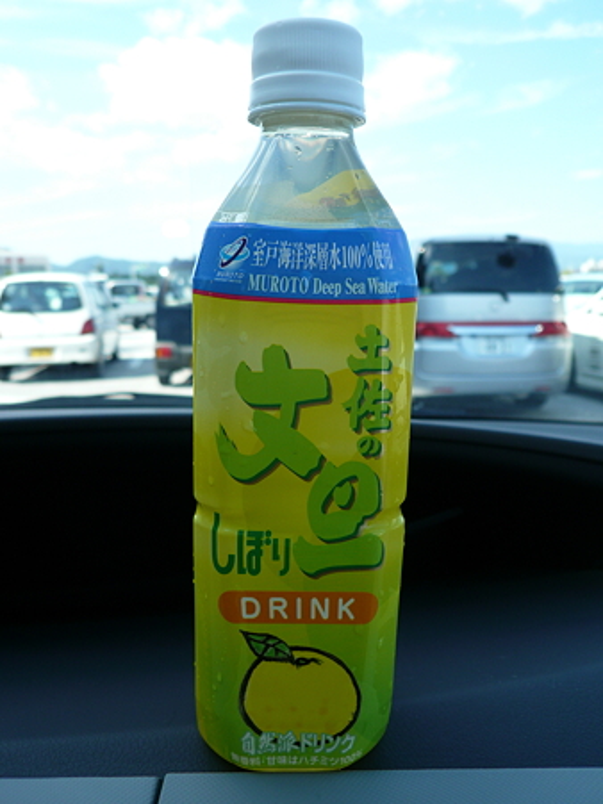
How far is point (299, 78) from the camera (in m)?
0.167
